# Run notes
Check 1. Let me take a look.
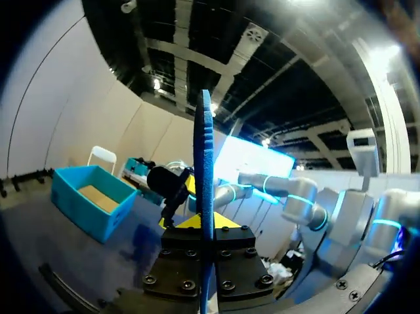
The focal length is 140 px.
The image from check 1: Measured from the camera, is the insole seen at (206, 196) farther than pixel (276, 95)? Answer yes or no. No.
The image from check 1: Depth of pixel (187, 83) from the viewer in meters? 4.94
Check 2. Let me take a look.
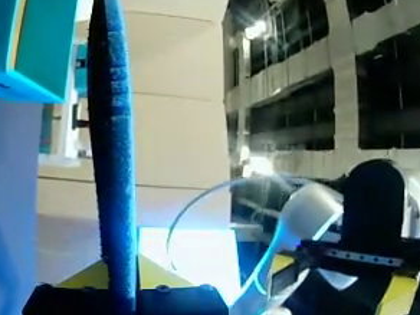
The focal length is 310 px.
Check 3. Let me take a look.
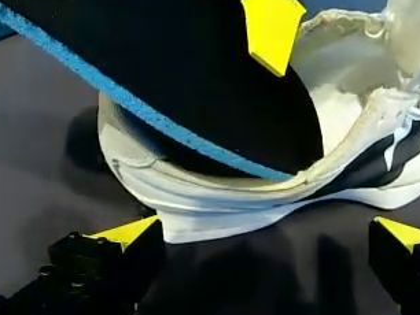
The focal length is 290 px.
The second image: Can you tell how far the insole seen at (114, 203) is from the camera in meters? 0.07
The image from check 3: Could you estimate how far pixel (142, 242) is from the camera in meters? 0.10
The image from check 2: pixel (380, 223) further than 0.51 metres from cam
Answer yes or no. No.
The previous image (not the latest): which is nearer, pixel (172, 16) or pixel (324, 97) pixel (172, 16)
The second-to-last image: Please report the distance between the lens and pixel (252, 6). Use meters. 6.17
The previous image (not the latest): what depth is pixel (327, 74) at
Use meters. 4.64
